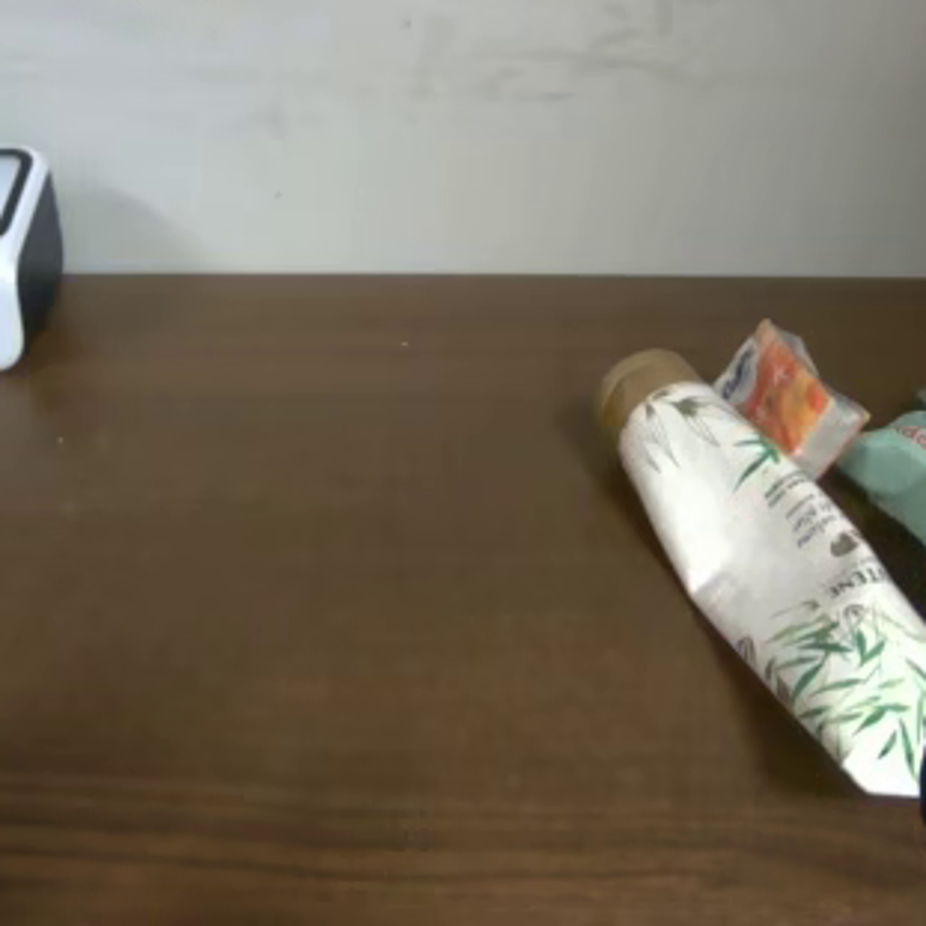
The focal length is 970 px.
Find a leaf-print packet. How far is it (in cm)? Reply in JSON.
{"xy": [787, 585], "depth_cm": 32.6}
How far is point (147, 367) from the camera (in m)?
0.519
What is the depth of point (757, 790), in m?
0.289
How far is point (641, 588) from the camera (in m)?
0.368
